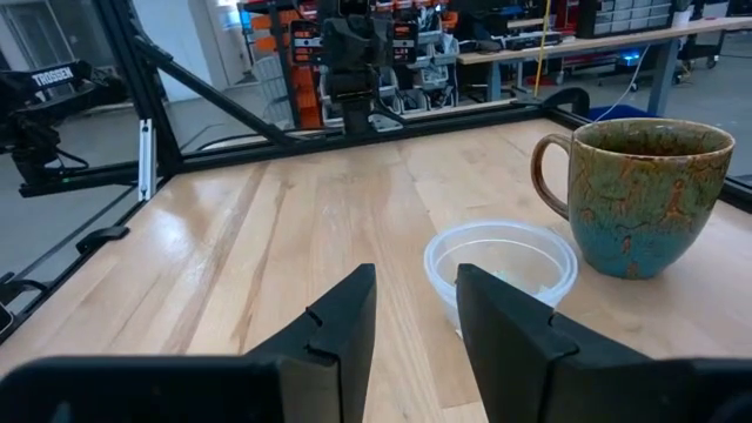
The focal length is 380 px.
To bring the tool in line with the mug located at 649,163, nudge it right.
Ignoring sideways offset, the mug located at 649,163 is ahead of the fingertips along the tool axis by 146 millimeters.
